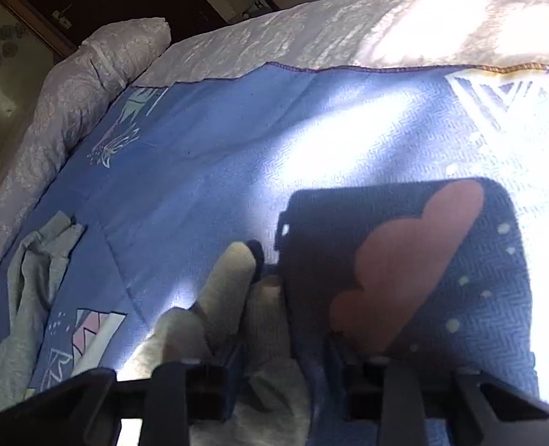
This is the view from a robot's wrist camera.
I need to know: is the spot at (404, 46) over 10 cm from the camera?
Answer: yes
I need to know: is the spot at (328, 295) over 7.9 cm from the camera?
Answer: yes
I need to know: is the spot at (491, 101) over 11 cm from the camera?
Answer: yes
I need to know: is the spot at (47, 25) over 300 cm from the camera?
Answer: no
I need to know: is the spot at (332, 302) over 36 cm from the camera?
Answer: no
I need to know: is the spot at (75, 190) over 100 cm from the camera?
Answer: no
